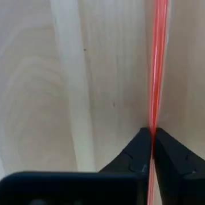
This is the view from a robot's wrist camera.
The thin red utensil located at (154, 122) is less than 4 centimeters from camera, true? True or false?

False

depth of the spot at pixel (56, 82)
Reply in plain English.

Close to 8.9 centimeters.

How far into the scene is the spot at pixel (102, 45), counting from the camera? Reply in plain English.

The camera is 8.0 centimeters from the spot at pixel (102, 45).

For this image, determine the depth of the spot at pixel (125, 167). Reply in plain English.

Maybe 6.1 centimeters.

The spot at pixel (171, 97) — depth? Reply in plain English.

About 8.1 centimeters.

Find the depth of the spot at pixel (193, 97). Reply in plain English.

7.9 centimeters or so.

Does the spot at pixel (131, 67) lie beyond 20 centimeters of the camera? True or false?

False

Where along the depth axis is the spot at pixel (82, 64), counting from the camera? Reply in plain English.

I'd estimate 8.4 centimeters.

